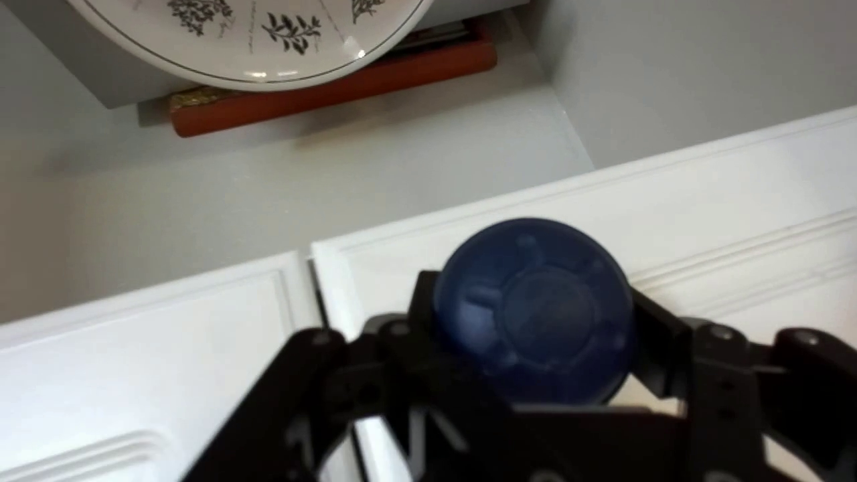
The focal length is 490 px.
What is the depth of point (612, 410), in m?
0.096
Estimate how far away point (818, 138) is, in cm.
26.3
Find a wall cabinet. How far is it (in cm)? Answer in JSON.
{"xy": [723, 181], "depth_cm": 24.8}
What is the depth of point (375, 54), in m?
0.545
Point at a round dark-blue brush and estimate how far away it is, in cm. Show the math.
Position in the image: (529, 258)
Edge pixels: (433, 304), (634, 317)
Size in the image = √((634 - 433)² + (317 - 304)²) = 201 px
True size ≈ 5.4 cm
Distance from the camera = focal length × true size / size in the image = 490 × 5.4 / 201 = 13.2 cm
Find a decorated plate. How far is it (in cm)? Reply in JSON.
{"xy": [287, 59], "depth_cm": 53.9}
